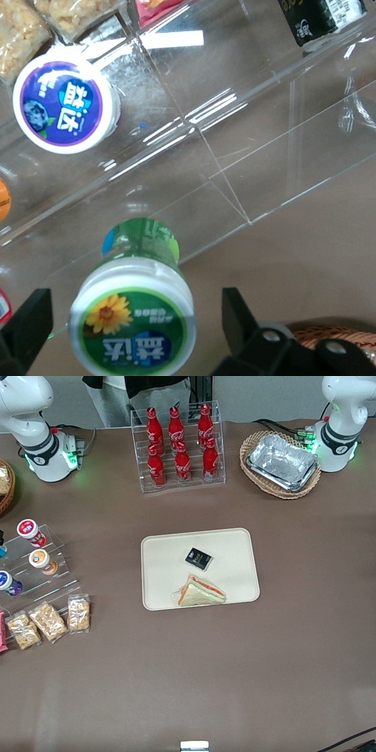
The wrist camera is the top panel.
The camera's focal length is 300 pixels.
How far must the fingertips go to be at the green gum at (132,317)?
approximately 3.1 cm
